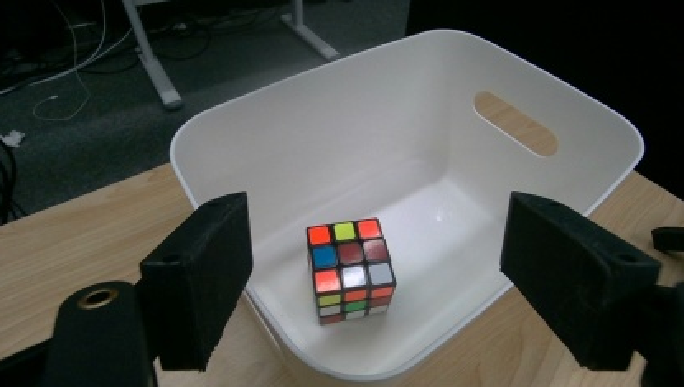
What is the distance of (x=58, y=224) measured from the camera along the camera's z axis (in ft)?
1.07

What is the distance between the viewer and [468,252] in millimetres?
333

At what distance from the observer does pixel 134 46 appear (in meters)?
1.63

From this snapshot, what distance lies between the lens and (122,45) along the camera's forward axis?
1.61m

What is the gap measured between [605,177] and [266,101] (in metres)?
0.24

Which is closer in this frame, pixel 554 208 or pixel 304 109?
pixel 554 208

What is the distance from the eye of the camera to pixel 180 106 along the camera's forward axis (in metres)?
1.41

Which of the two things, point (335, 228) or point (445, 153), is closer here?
point (335, 228)

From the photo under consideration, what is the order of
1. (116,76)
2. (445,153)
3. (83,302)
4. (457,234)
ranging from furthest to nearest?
(116,76) → (445,153) → (457,234) → (83,302)

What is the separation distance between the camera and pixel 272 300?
293mm

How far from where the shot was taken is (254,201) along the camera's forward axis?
0.939 ft

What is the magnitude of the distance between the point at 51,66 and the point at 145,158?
0.74 metres

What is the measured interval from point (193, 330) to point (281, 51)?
182.1 cm

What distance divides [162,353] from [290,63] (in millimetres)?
1736

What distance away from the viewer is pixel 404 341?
279mm

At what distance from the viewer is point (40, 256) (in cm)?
30.7

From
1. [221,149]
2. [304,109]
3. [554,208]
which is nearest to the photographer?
[554,208]

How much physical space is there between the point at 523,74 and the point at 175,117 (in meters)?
1.36

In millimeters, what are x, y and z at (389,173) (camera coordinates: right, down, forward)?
(50, -21, 380)

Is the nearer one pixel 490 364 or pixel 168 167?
pixel 490 364

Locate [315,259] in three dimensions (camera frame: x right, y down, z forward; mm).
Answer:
(-19, 46, 252)

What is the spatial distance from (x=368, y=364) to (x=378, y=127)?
0.662ft

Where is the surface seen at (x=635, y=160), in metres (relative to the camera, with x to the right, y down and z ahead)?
(0.174, -0.020, 0.211)
